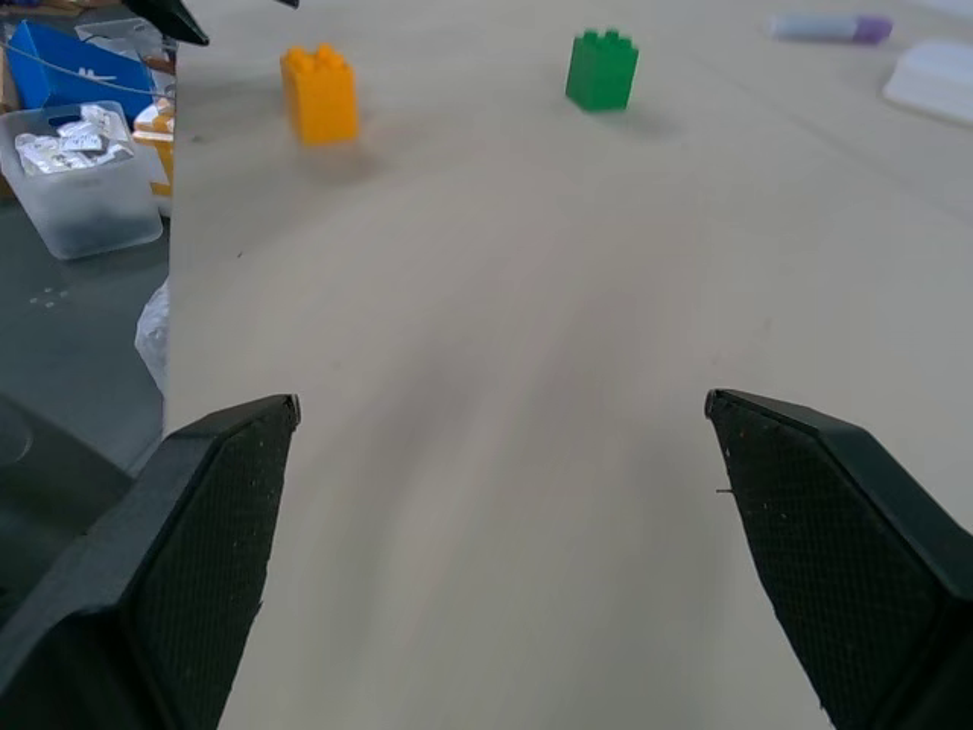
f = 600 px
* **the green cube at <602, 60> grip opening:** 4cm
